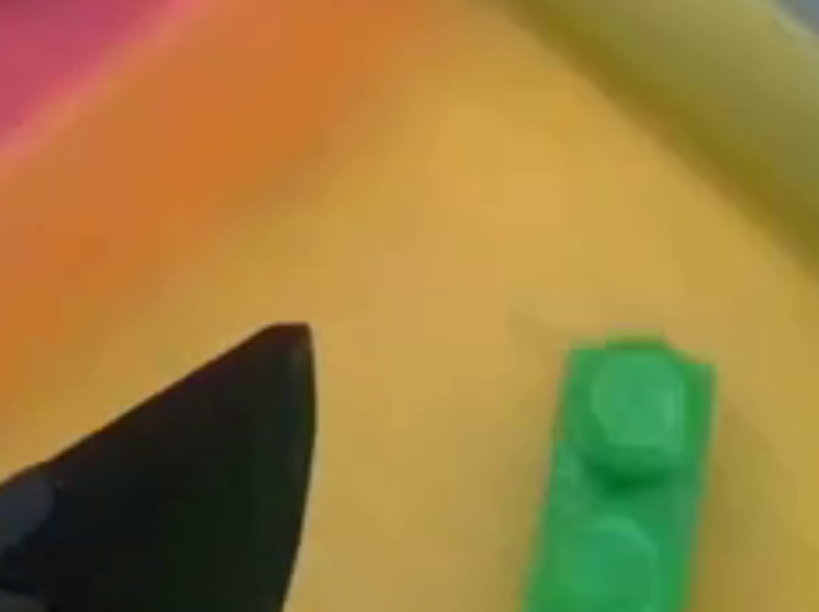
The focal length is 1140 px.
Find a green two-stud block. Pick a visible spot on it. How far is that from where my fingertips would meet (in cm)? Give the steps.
Where the fingertips would meet: at (608, 367), depth ≈ 10.9 cm
Green two-stud block: at (607, 592), depth ≈ 20.3 cm
Forward = object depth − fingertip depth = 20.3 − 10.9 = 9.4 cm
Right of the fingertips ≈ 0.9 cm
Down from the fingertips ≈ 5.7 cm
Total distance = √(forward² + right² + down²) = √(9.4² + 0.9² + 5.7²) = 11.0 cm
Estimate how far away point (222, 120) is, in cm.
25.4
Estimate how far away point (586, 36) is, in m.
0.283
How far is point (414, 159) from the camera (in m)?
0.282
